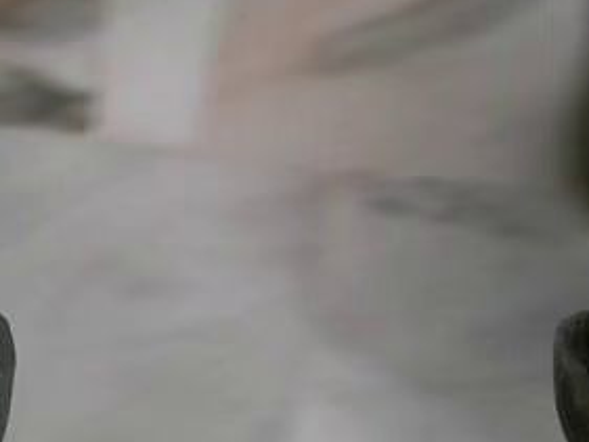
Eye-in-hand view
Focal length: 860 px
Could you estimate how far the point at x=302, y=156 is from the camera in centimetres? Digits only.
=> 79.6
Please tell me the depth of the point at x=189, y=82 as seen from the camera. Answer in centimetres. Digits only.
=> 81.7
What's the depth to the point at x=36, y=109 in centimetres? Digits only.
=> 82.1
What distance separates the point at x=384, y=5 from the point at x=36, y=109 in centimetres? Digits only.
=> 34.4
